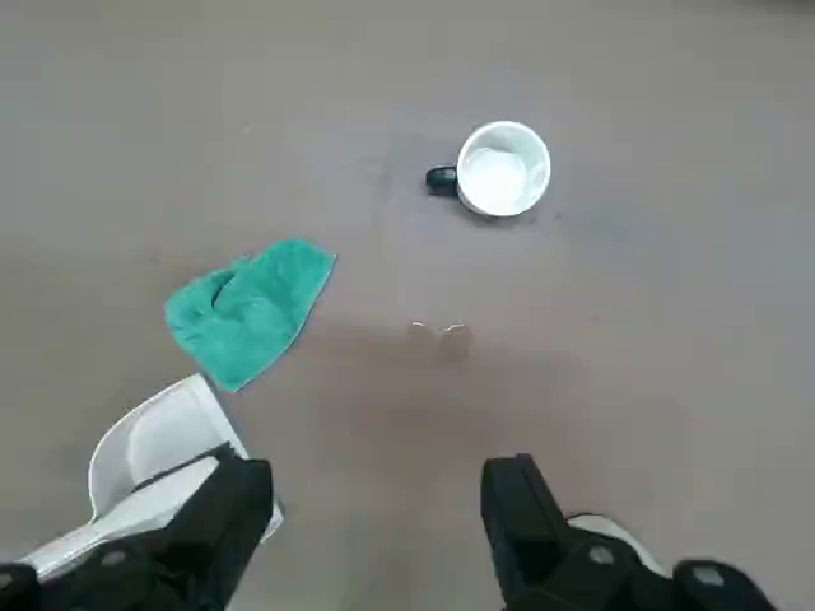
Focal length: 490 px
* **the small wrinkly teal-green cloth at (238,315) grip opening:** 12 centimetres
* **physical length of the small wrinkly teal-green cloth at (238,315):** 21 centimetres
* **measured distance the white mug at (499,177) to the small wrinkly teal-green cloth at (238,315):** 35 centimetres
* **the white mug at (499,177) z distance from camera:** 57 centimetres
